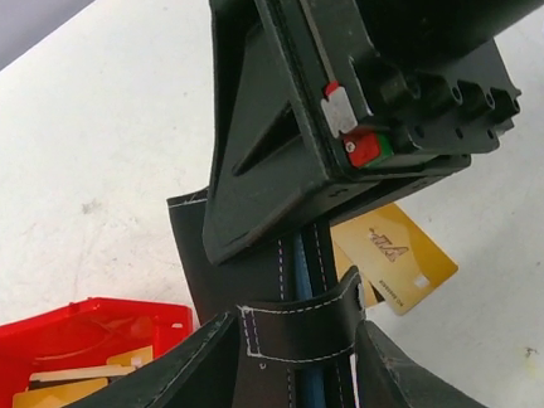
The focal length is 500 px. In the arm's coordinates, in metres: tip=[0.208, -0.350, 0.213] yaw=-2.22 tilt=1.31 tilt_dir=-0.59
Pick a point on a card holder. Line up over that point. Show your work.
Card holder: pixel (295, 373)
Spot straight below the gripper: (297, 333)
Gap right in the picture ≈ -0.004 m
Gap up in the picture ≈ -0.010 m
Picture right, in the arm's axes = (cos(yaw), sin(yaw)) = (cos(-2.22), sin(-2.22)) = (-0.605, -0.797)
Picture up, in the arm's axes = (-sin(yaw), cos(yaw)) = (0.797, -0.605)
Move = gap right · picture right + gap up · picture up = -0.004 · (-0.605, -0.797) + (-0.010) · (0.797, -0.605) = (-0.006, 0.009) m
New position = tip + move = (0.208, -0.350) + (-0.006, 0.009) = (0.202, -0.341) m
Length of the move = √((-0.006)² + 0.009²) = 0.011 m
Lined up already (within 0.02 m)? 0.011 < 0.02, so yes
